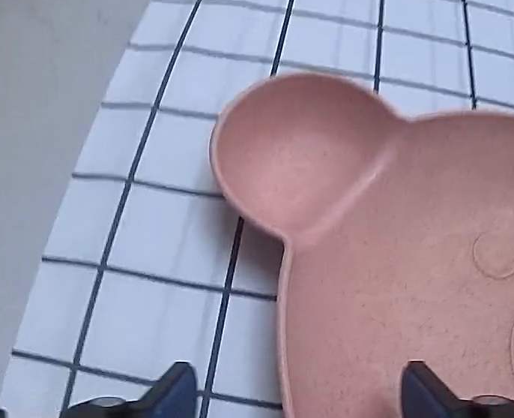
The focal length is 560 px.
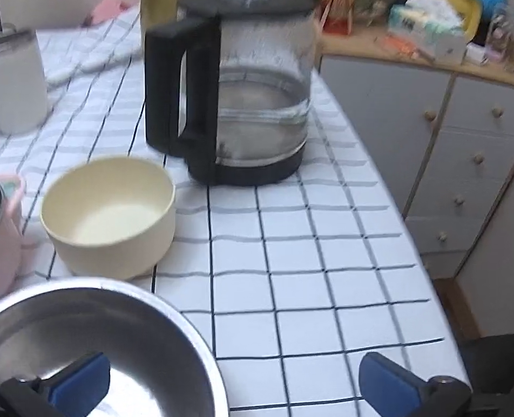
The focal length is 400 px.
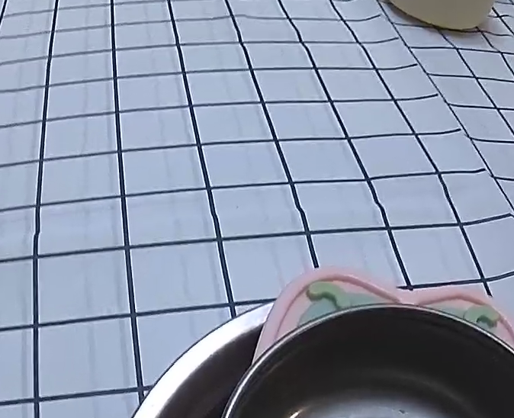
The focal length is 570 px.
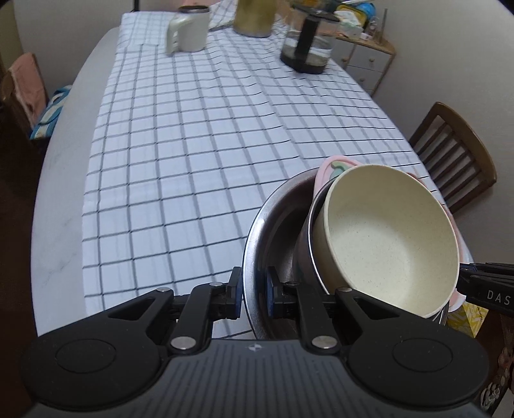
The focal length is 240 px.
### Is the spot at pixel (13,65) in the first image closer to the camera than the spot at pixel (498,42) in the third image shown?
Yes.

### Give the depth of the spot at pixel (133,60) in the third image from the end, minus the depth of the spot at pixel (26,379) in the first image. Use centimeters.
48.0 cm.

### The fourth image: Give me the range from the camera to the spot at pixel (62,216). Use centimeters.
27.3 cm.

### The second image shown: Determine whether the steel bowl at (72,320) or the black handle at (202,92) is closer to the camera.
The steel bowl.

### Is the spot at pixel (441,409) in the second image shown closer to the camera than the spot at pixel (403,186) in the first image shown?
Yes.

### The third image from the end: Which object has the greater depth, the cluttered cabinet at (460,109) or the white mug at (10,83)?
The cluttered cabinet.

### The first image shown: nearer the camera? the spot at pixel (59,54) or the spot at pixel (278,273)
The spot at pixel (278,273).

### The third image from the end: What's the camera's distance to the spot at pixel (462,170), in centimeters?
90.3 cm.

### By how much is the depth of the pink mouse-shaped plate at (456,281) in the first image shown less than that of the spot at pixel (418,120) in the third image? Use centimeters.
19.9 cm.

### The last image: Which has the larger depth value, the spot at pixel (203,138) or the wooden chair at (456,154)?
The wooden chair at (456,154).

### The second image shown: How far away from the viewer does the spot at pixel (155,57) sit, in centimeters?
28.2 cm.

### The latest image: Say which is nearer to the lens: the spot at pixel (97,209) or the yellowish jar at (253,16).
The spot at pixel (97,209).

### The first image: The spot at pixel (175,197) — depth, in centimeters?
22.1 cm.

